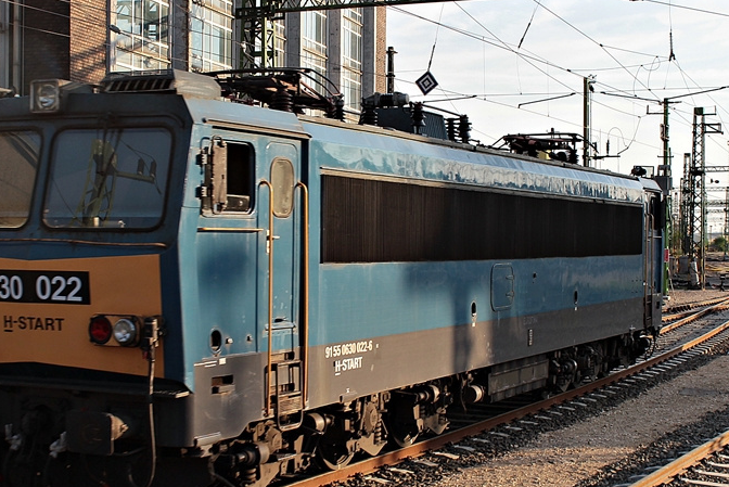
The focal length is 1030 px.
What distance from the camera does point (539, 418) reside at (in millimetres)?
13632

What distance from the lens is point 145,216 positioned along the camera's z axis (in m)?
7.13

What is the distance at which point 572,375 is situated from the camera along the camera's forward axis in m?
15.4

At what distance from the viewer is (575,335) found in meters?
14.9

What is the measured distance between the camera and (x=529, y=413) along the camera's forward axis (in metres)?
13.8

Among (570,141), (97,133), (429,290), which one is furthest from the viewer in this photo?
(570,141)

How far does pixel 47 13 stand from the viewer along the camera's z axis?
81.2 feet

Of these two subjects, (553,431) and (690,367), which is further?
(690,367)

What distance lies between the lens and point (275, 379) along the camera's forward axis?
7978 millimetres

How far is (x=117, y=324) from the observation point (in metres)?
7.06

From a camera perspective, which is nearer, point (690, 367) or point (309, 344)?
point (309, 344)

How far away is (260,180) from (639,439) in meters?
6.58

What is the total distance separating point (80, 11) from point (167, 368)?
1983 centimetres

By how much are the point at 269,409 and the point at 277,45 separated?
28485mm

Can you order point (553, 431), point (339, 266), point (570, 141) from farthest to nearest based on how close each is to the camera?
point (570, 141)
point (553, 431)
point (339, 266)

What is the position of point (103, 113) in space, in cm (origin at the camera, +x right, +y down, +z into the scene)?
(-188, -94, 740)

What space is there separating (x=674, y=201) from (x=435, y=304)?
72084 mm

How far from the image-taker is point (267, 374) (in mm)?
7833

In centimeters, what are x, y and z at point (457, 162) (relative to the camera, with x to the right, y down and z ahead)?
(99, -87, 1111)

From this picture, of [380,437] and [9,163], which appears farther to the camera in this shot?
[380,437]

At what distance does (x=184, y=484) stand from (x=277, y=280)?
5.54 feet

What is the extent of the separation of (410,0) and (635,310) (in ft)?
25.6

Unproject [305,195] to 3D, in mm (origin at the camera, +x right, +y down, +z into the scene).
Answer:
(-477, -384, 8330)
